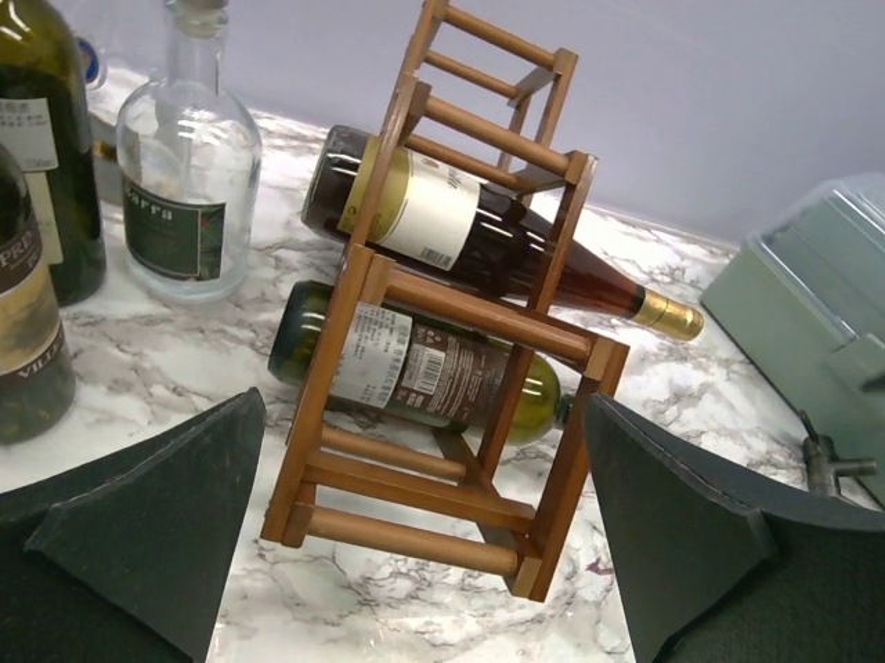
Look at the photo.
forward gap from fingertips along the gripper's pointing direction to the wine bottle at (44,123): 20 cm
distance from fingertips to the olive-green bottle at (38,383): 28 cm
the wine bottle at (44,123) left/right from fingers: left 21 cm
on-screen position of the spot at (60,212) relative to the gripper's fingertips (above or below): above
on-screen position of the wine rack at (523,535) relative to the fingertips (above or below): below
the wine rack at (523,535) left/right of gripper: right
